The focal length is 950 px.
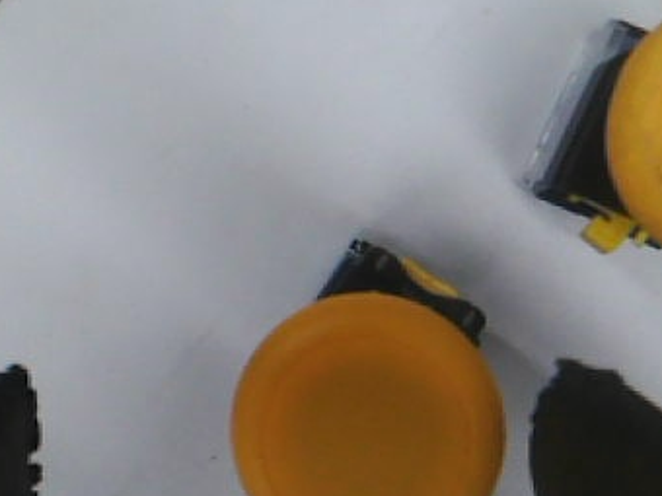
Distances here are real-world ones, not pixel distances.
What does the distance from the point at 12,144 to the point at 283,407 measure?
109 mm

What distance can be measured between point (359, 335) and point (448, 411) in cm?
1.6

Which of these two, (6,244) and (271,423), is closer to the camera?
(271,423)

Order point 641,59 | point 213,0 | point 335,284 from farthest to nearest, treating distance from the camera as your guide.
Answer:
point 213,0, point 335,284, point 641,59

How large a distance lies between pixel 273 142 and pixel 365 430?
9.0cm

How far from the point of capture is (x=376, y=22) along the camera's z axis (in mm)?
204

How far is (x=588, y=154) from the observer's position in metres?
0.169

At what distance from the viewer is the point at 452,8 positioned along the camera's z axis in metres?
0.203

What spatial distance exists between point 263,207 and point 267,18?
4.1 centimetres

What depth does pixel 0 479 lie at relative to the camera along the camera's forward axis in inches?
4.44

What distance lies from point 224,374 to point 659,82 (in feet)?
0.386

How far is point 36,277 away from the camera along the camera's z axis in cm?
21.2

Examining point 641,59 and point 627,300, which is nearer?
point 641,59

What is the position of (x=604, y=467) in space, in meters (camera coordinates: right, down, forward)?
(0.030, 0.024, 0.110)

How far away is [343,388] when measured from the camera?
0.134m

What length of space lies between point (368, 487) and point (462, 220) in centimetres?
8.6

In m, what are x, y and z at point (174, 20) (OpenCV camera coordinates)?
(-0.034, -0.050, 0.206)

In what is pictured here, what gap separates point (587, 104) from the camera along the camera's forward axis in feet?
0.563

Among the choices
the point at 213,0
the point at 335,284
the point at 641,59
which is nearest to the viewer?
the point at 641,59

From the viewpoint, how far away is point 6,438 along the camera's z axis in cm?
11.6

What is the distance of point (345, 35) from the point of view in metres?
0.204

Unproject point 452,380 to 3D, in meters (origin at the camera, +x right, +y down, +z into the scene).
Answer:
(0.017, 0.018, 0.133)
